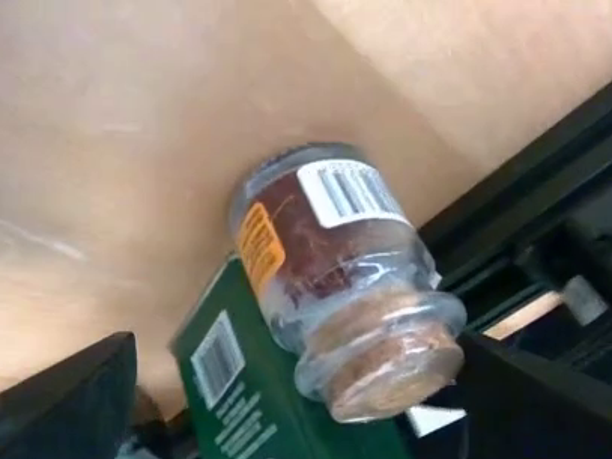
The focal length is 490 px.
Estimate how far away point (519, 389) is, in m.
0.09
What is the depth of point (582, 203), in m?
0.14
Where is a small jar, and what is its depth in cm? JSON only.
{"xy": [337, 261], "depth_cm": 10.3}
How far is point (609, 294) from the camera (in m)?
0.15
